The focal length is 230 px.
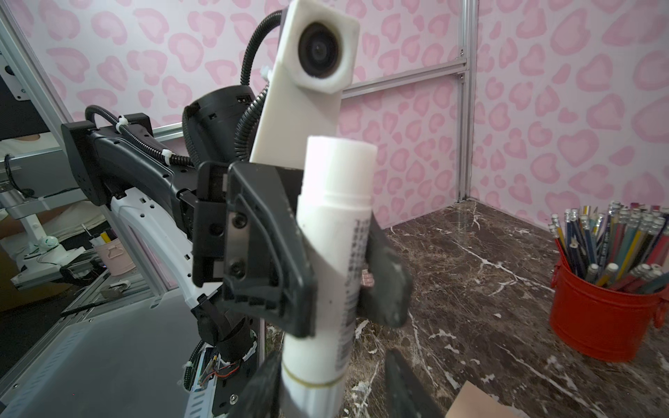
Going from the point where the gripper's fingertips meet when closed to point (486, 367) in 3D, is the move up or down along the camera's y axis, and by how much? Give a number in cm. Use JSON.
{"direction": "down", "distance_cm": 16.8}

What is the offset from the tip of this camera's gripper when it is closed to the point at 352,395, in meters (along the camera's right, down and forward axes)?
(0.030, 0.209, 0.256)

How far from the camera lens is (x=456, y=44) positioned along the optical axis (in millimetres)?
692

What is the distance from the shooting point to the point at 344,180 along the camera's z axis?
6.9 cm

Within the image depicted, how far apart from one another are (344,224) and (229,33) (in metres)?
0.668

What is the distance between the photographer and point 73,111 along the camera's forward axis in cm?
51.7

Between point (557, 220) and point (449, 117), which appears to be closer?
point (557, 220)

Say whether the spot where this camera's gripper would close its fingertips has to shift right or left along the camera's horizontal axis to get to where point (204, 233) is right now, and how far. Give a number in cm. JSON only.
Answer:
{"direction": "left", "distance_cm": 6.5}

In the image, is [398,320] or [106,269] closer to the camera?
[398,320]

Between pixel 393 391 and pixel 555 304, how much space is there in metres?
0.437

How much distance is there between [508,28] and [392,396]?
2.678 ft

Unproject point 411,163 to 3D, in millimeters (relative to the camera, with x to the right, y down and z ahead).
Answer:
(263, -145, 782)

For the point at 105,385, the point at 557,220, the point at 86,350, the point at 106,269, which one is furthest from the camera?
the point at 106,269

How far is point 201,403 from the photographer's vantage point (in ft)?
1.245

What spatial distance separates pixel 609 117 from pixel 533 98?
154mm

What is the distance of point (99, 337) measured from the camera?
0.564 m

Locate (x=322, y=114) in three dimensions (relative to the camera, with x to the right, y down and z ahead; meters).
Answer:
(-0.006, -0.051, 0.135)

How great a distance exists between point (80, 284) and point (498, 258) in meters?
1.407

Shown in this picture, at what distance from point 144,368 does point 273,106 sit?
0.589m

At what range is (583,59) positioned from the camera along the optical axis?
47.0cm

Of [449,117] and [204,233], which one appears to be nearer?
[204,233]

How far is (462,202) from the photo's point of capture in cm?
78.3

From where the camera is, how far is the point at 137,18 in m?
0.500

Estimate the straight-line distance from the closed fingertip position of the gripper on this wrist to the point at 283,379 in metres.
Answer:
0.021

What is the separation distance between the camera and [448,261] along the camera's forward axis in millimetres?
555

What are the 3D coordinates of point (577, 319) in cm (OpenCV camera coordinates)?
(34.4, 14.4, 32.8)

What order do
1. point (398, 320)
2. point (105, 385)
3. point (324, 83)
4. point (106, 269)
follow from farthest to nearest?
point (106, 269)
point (105, 385)
point (324, 83)
point (398, 320)
